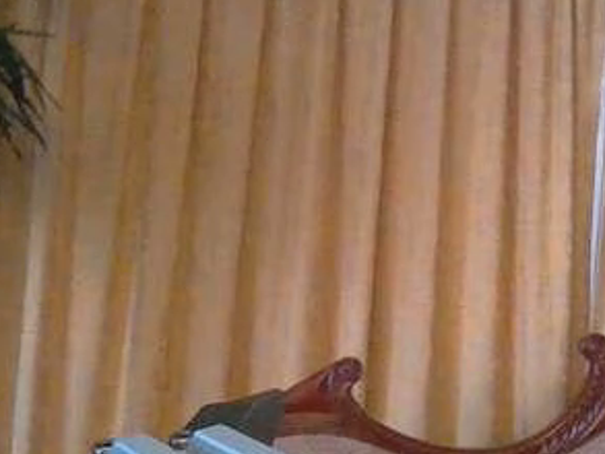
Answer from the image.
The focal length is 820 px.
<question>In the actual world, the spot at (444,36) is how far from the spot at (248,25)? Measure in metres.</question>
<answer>Approximately 0.559 m.</answer>
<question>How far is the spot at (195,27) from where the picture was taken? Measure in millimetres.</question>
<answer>Somewhere near 2347 mm.</answer>
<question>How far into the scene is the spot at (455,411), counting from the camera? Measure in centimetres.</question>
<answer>I'd estimate 230.4 cm.</answer>
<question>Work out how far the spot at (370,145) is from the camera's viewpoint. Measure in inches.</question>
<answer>The depth is 90.9 in.</answer>
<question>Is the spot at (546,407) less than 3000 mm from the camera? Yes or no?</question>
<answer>Yes.</answer>
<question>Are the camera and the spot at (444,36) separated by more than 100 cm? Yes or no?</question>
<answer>Yes.</answer>
